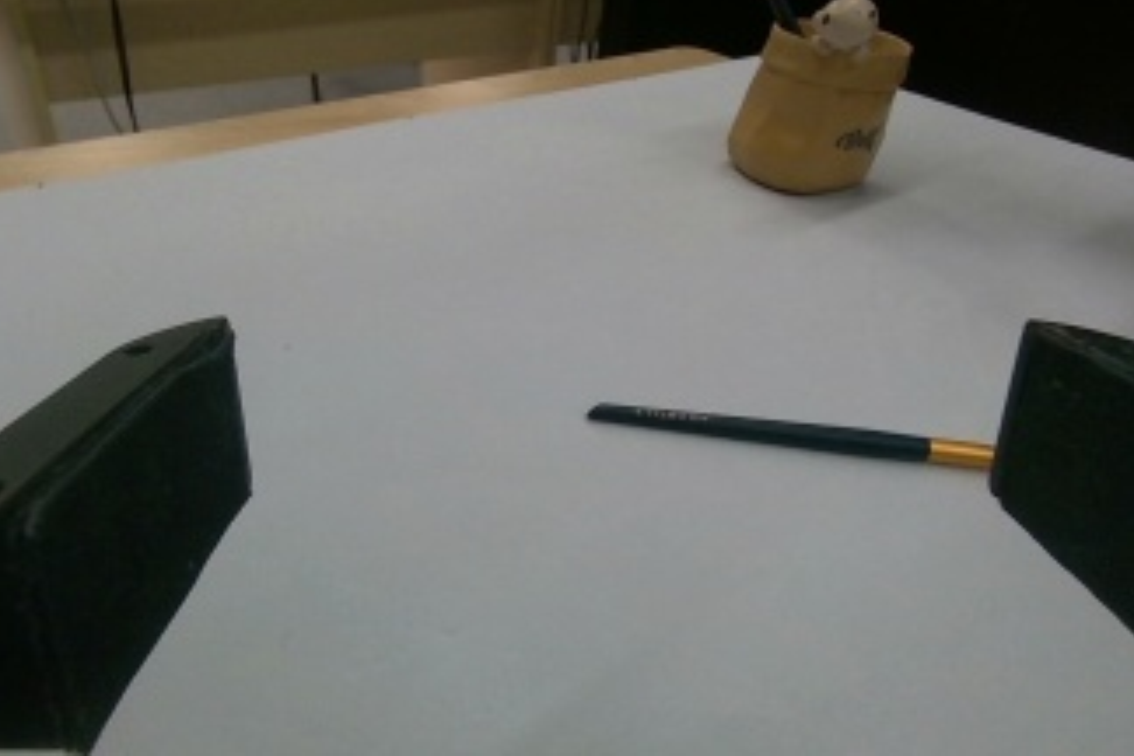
Compared to 5 centimeters, is the cup seen at (x=820, y=96) wider? (yes/no)
Yes.

The cup seen at (x=820, y=96) or the pencil seen at (x=810, y=435): which one is farther away from the camera?
The cup.

Where along the depth axis is the small pale figurine seen at (x=845, y=22), counting from the camera?
36.0 centimeters.

